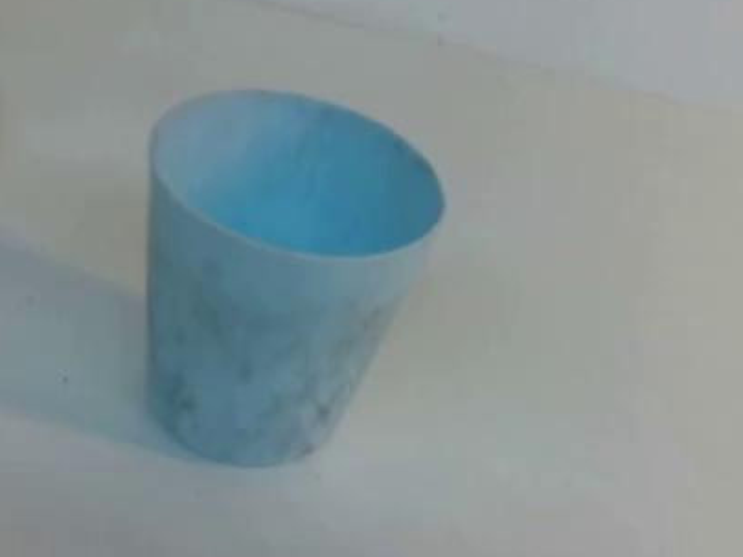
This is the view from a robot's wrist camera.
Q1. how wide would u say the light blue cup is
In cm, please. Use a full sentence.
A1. The width of the light blue cup is 6.8 centimeters.

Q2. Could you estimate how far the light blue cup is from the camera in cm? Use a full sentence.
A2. The z-distance from the camera to the light blue cup is 25.9 centimeters.

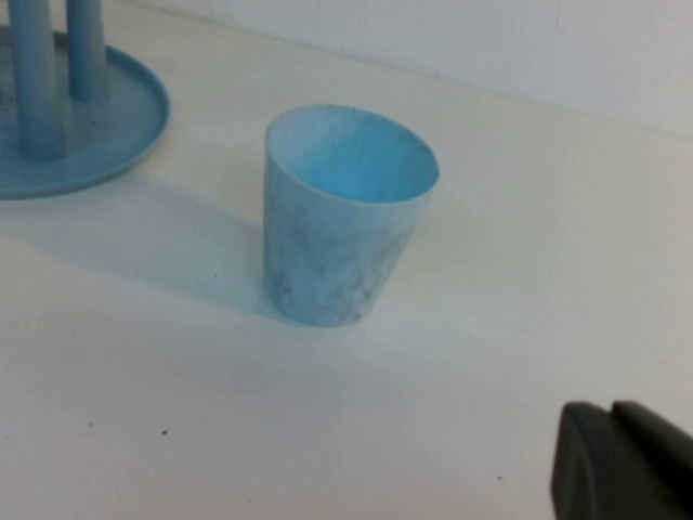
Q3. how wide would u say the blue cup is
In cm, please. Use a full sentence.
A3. The width of the blue cup is 6.9 centimeters.

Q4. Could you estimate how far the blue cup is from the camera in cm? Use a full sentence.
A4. The z-distance from the camera to the blue cup is 25.9 centimeters.

